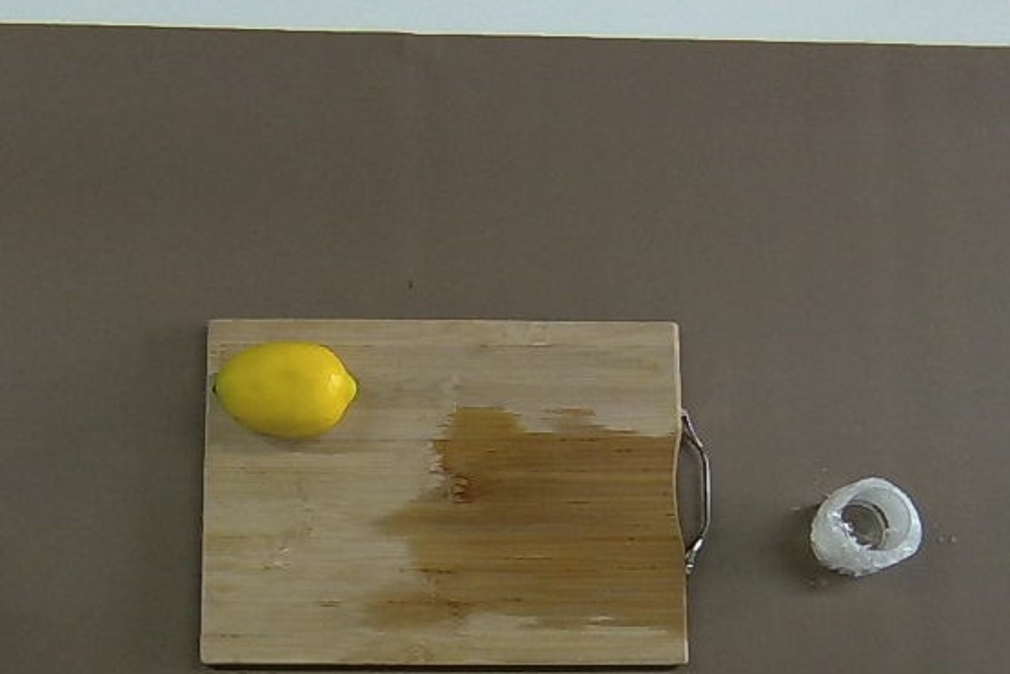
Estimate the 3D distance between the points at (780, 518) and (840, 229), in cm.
22.4
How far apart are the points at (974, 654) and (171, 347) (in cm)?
60.7
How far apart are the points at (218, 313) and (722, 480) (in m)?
0.380
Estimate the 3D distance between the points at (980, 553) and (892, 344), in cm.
16.1
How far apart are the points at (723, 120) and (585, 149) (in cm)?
10.6
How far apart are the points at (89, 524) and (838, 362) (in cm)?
54.9
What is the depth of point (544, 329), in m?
0.887
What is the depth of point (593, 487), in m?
0.865
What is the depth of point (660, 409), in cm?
87.9
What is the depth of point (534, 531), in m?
0.864
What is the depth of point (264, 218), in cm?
91.3
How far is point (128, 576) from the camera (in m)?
0.874
